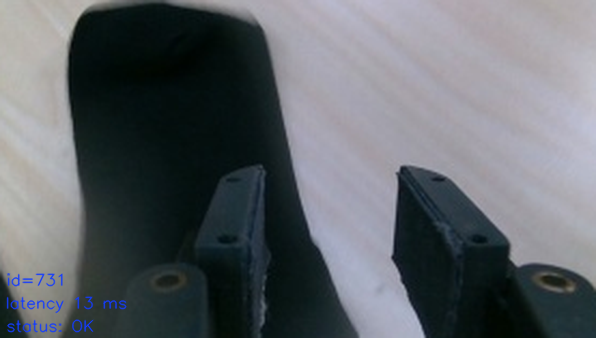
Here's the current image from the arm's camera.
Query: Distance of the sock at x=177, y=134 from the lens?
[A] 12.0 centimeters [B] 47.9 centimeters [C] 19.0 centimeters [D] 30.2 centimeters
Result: C
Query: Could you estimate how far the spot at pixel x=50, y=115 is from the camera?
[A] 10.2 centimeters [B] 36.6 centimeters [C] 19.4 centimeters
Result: C
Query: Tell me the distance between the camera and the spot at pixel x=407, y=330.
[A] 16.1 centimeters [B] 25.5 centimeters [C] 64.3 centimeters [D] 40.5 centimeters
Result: A
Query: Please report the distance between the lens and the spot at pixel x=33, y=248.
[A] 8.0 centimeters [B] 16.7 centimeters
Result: B
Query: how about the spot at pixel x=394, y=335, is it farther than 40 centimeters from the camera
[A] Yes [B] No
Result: B
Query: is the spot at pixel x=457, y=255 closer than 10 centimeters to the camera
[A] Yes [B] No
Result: A
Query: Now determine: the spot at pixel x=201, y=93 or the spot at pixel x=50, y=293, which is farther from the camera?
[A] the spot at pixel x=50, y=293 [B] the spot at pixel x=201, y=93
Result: B
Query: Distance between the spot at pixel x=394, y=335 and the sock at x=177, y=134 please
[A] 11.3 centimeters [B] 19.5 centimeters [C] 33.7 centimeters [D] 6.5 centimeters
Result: A
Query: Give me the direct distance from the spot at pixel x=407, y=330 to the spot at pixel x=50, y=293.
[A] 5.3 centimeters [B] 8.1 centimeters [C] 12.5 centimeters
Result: C
